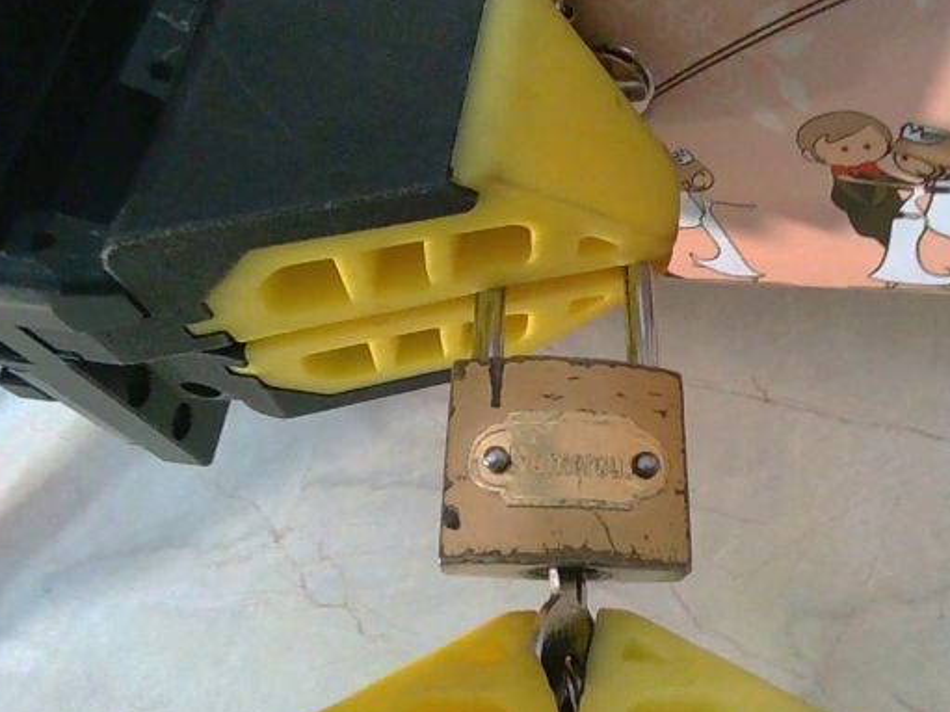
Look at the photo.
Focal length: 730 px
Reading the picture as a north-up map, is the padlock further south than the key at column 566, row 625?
no

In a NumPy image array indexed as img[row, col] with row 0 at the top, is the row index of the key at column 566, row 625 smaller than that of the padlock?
no

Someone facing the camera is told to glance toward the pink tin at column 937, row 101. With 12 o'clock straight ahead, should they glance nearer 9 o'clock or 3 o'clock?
9 o'clock

